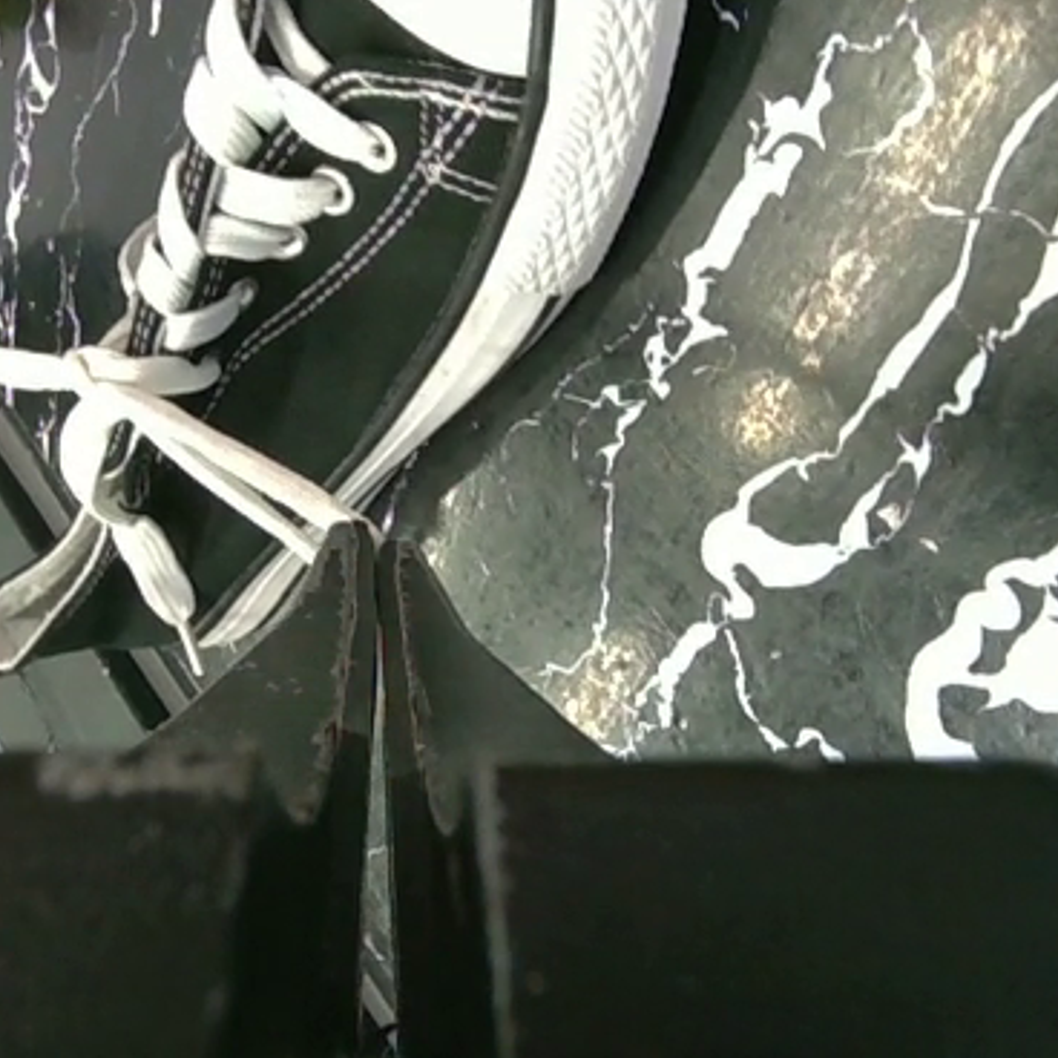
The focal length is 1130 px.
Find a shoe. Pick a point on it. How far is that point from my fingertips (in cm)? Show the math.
Where the fingertips would meet: pixel (380, 558), depth ≈ 14.9 cm
Shoe: pixel (424, 99), depth ≈ 18.2 cm
Forward = object depth - fingertip depth = 18.2 - 14.9 = 3.3 cm
Right of the fingertips ≈ 0.7 cm
Down from the fingertips ≈ -7.0 cm
Total distance = √(forward² + right² + down²) = √(3.3² + 0.7² + (-7.0)²) = 7.8 cm
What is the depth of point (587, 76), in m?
0.172
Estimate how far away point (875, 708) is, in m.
0.180
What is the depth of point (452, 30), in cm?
17.5
